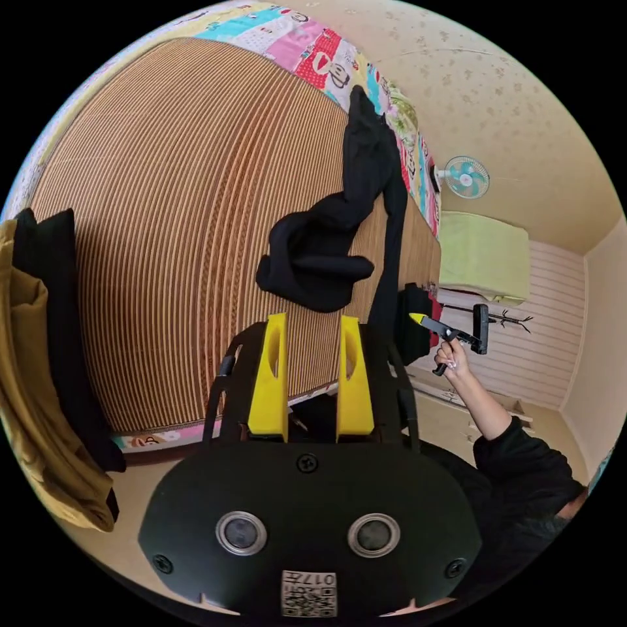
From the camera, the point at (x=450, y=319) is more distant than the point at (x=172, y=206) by 178.8cm.
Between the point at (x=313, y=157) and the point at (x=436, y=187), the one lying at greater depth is the point at (x=436, y=187).
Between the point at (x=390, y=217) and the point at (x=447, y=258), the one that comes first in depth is the point at (x=390, y=217).
